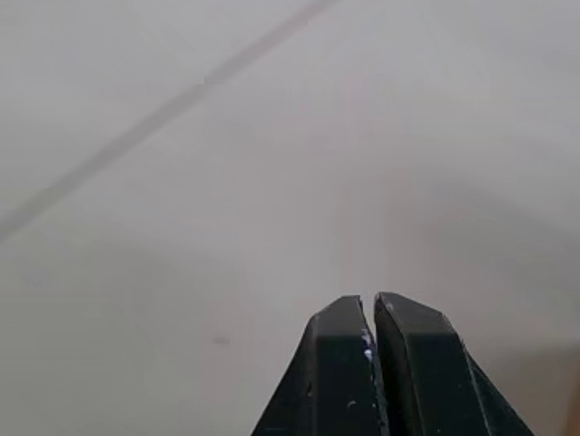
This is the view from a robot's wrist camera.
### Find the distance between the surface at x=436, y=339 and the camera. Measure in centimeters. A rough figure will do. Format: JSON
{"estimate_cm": 7}

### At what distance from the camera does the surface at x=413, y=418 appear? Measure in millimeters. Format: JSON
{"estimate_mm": 64}

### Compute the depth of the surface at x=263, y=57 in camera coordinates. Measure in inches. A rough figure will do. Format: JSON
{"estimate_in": 11}

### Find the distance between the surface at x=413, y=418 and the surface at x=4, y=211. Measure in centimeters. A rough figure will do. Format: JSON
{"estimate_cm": 16}

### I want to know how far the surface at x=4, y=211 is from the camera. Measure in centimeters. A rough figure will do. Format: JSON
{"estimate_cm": 19}

